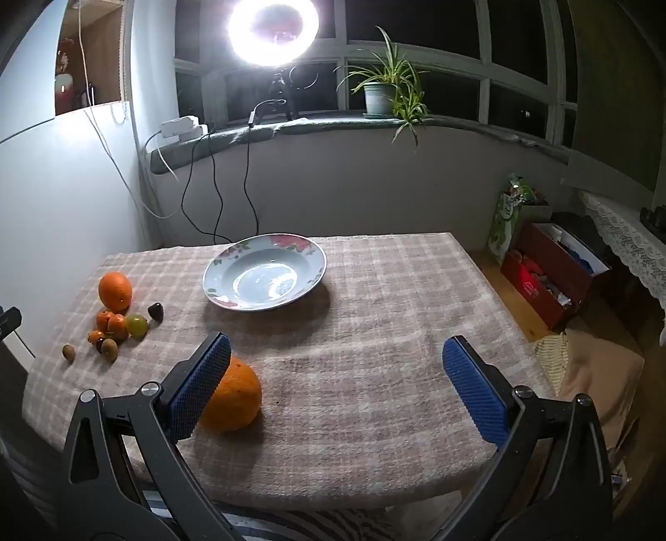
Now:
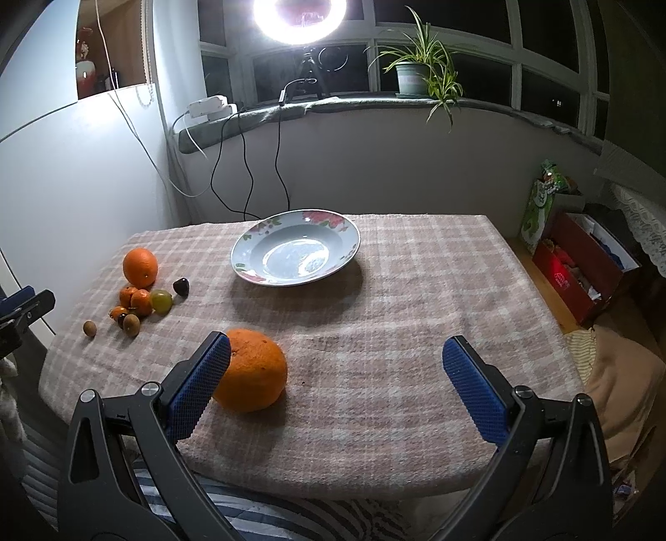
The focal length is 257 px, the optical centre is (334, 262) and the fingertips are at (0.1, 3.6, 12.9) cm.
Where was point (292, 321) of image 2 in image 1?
[264, 344]
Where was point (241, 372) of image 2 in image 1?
[220, 395]
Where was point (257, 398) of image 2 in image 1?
[235, 418]
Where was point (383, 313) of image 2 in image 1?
[350, 333]
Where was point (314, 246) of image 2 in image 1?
[282, 270]
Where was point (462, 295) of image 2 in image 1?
[427, 313]
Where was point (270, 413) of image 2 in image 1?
[248, 432]
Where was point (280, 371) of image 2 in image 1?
[255, 393]
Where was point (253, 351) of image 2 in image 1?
[229, 375]
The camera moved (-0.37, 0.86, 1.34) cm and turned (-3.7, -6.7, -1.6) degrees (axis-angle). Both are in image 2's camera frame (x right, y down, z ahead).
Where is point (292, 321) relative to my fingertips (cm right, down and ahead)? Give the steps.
In image 1: (264, 344)
Lens distortion: small
With the camera's turn undone = (264, 344) rotated by (3.7, 6.7, 1.6) degrees = (294, 323)
Shift in x = 294 - 292 = 2 px, too small to triangulate
Depth ~ 28.1 cm
Right of the camera ~ -4.7 cm
Down from the camera ~ 6.6 cm
Offset = (right, down, depth) - fingertips = (-4.7, 6.6, 28.1) - (0.1, 3.6, 12.9) = (-4.8, 3.0, 15.2) cm
Would the fingertips close on that exact spot? no
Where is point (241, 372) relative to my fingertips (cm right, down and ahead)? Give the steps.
In image 1: (220, 395)
Lens distortion: too large to triangulate
Depth ~ 17.3 cm
Right of the camera ~ -7.0 cm
Down from the camera ~ 8.3 cm
Offset = (right, down, depth) - fingertips = (-7.0, 8.3, 17.3) - (0.1, 3.6, 12.9) = (-7.1, 4.7, 4.4) cm
Would the fingertips close on that exact spot? no
